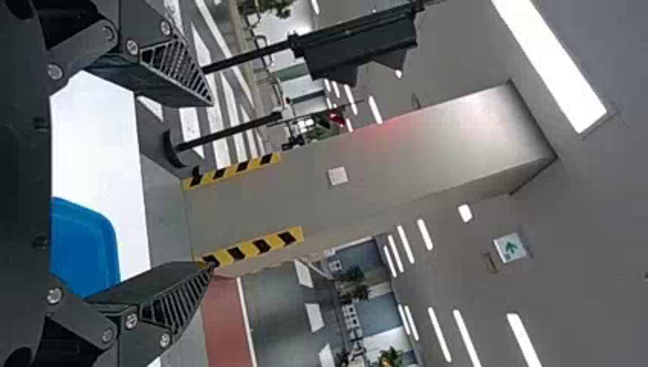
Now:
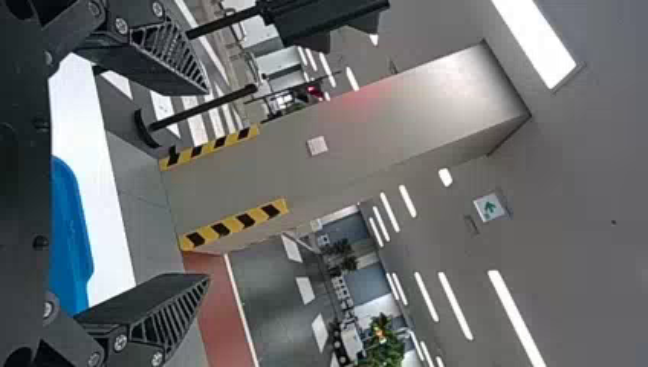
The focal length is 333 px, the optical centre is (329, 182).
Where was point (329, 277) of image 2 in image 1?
[339, 305]
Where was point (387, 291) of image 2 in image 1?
[398, 324]
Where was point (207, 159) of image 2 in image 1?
[228, 182]
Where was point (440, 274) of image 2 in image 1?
[456, 312]
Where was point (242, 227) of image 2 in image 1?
[257, 252]
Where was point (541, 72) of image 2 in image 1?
[569, 116]
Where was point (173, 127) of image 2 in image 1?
[198, 149]
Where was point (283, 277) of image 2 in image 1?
[292, 303]
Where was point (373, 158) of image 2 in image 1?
[393, 191]
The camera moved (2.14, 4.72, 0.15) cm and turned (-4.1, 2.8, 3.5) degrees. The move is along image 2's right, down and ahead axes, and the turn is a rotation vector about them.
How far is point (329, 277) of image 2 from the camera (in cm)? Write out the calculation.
In image 1: (339, 305)
Lens distortion: small
With the camera's turn undone = (339, 305) rotated by (4.1, -2.8, -3.5) degrees = (329, 278)
Parallax in y = 278 - 277 = 1 px, too small to triangulate
Depth ≈ 1081.6 cm
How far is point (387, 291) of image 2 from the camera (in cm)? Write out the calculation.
In image 1: (398, 324)
Lens distortion: small
With the camera's turn undone = (398, 324) rotated by (4.1, -2.8, -3.5) degrees = (387, 292)
Parallax in y = 292 - 291 = 1 px, too small to triangulate
Depth ≈ 1088.4 cm
